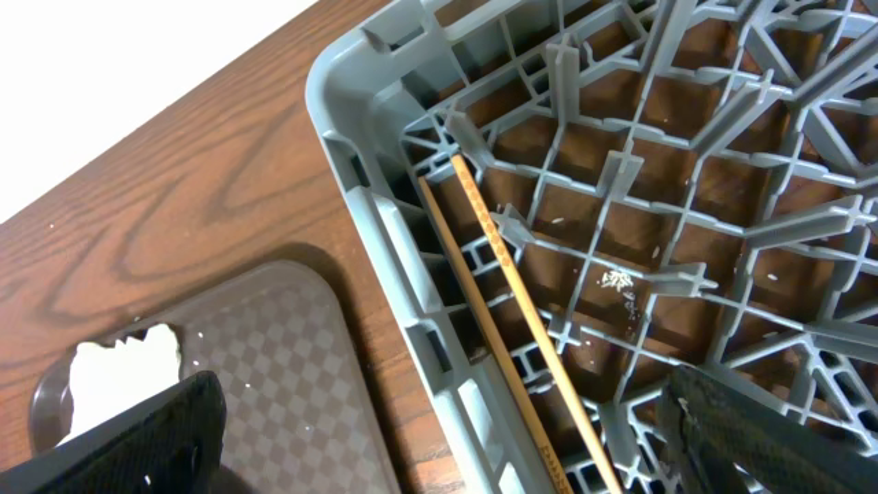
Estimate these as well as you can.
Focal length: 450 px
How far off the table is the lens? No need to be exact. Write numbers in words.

eleven inches

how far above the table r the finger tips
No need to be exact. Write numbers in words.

seven inches

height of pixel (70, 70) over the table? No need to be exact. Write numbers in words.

three inches

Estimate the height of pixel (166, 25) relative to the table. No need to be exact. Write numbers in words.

two inches

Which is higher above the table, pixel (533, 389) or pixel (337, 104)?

pixel (337, 104)

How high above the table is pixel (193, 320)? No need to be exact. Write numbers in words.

zero inches

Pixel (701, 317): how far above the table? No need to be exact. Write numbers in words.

zero inches

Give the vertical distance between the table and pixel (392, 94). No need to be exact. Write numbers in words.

two inches

